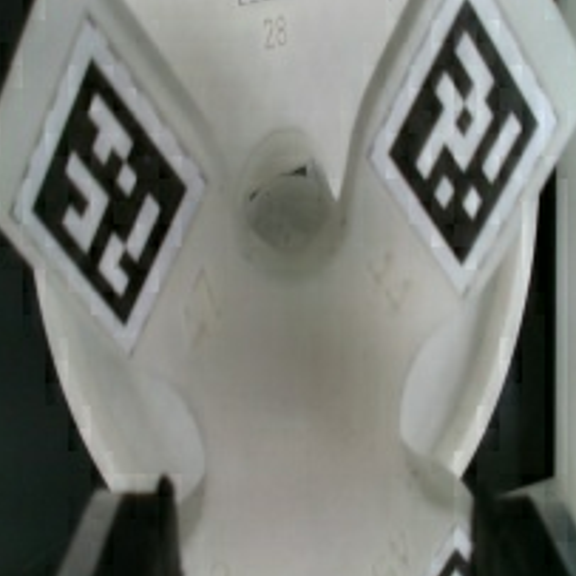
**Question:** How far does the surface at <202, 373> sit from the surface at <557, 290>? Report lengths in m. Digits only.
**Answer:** 0.176

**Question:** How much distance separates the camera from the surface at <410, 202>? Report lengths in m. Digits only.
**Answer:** 0.081

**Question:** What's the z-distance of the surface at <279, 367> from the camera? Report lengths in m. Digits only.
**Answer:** 0.089

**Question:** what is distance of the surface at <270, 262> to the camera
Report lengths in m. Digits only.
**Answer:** 0.089

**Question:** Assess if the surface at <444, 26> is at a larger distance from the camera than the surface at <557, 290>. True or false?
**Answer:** False.

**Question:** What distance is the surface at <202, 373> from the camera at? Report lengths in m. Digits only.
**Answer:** 0.088

